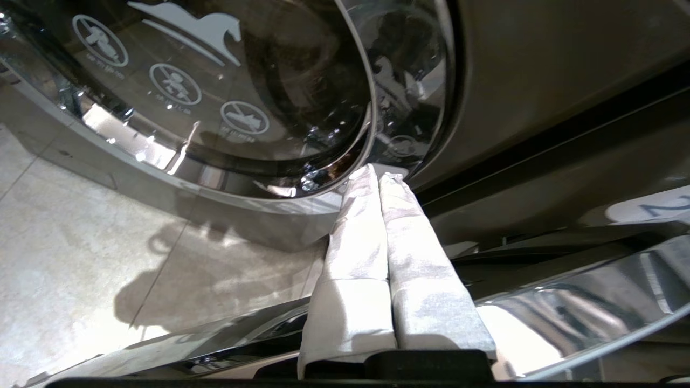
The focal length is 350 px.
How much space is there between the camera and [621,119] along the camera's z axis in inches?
11.97

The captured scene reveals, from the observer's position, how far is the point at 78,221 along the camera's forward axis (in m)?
0.758

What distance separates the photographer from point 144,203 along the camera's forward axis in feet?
2.701

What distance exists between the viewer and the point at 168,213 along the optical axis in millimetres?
841

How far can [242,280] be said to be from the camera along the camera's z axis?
861 mm

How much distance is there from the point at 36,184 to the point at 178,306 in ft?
1.311

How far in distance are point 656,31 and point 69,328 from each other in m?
0.946

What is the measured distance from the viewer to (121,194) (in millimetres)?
814

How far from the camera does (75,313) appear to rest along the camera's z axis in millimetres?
707

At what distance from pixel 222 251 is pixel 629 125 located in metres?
0.806

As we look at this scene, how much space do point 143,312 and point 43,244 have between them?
241 mm

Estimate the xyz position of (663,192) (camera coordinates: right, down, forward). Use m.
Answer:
(0.300, -0.006, 0.326)

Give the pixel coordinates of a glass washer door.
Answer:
[215, 108]

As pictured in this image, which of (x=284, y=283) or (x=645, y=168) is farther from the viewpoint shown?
(x=284, y=283)

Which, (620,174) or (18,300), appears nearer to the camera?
(620,174)

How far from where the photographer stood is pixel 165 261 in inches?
31.63

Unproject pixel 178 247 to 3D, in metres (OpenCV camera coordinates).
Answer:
(-0.388, 0.115, 0.824)

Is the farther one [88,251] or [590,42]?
[88,251]
